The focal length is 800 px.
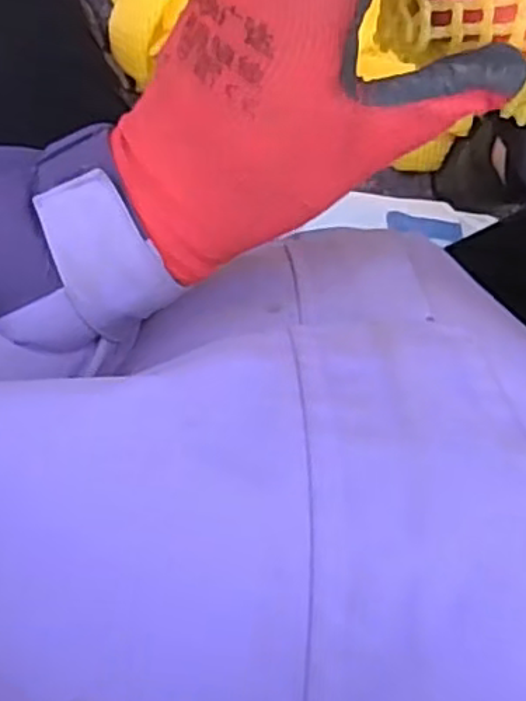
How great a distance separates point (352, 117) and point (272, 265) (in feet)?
0.41

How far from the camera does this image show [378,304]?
333mm

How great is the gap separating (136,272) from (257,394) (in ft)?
0.32

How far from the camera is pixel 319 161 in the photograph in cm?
26.1

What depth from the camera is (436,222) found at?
0.66 meters

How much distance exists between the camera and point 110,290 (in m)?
0.28

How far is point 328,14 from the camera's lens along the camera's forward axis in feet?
0.75

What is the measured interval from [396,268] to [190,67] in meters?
0.15

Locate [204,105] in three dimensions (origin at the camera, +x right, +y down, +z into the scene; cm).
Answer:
(-1.9, -8.1, 25.4)

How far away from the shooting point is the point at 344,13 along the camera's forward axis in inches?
9.05

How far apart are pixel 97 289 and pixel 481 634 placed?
0.17m

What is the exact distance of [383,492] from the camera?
0.604 ft

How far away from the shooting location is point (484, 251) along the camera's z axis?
22.20 inches

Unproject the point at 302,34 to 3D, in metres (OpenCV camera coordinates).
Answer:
(0.012, -0.096, 0.232)

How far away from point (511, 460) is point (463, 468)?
13mm

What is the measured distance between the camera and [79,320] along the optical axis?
293 millimetres

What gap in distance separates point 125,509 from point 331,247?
0.23m

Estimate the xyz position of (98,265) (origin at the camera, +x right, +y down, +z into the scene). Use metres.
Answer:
(-0.057, -0.031, 0.276)
